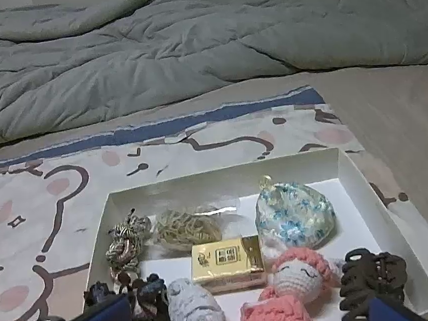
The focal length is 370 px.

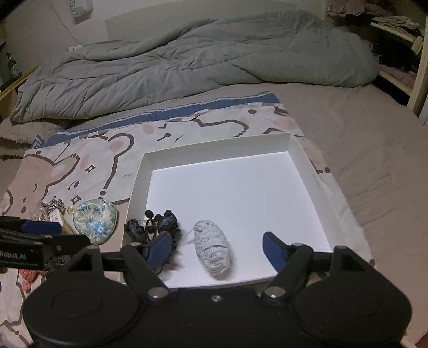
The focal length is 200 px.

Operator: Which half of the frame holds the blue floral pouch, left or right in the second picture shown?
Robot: left
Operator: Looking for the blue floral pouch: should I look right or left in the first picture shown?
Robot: right
